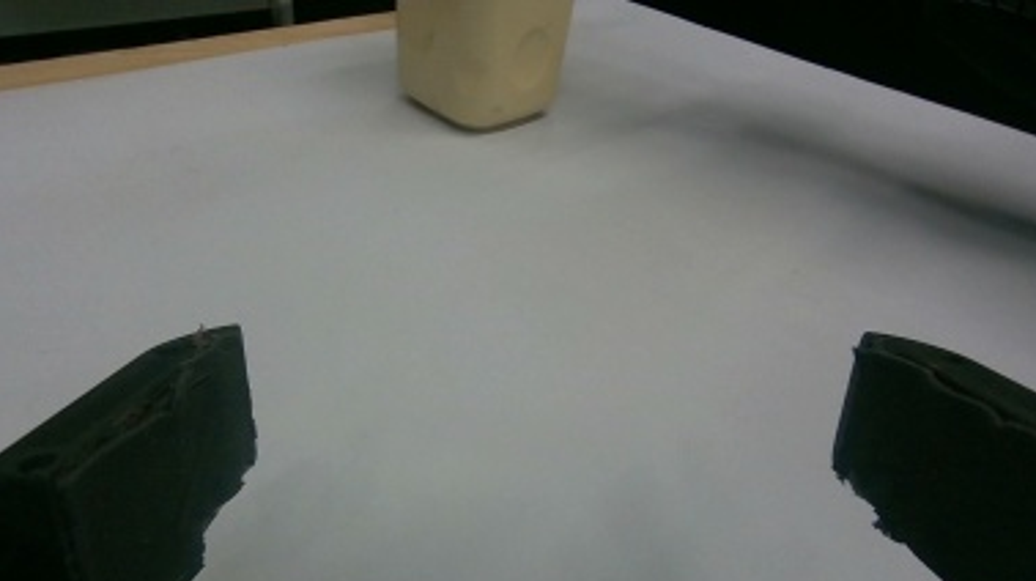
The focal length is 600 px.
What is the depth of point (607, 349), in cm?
22.8
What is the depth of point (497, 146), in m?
0.345
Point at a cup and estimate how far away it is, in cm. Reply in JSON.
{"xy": [483, 61], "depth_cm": 32.3}
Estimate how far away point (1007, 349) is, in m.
0.257
